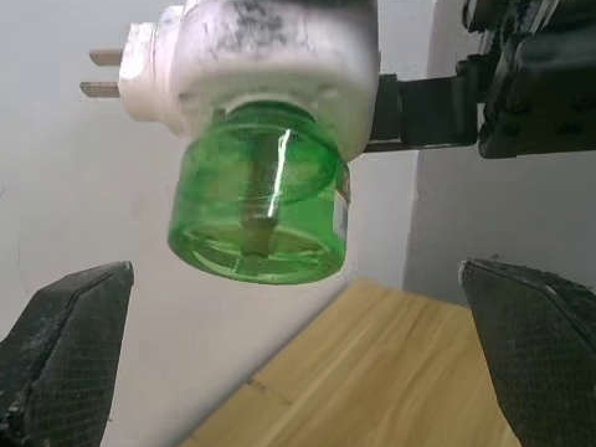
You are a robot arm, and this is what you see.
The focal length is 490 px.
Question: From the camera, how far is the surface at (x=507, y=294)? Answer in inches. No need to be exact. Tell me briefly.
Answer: From where the picture was taken, the surface at (x=507, y=294) is about 4 inches away.

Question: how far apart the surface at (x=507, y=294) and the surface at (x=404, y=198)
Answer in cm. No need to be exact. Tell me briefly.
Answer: The distance from the surface at (x=507, y=294) to the surface at (x=404, y=198) is 58 centimetres.

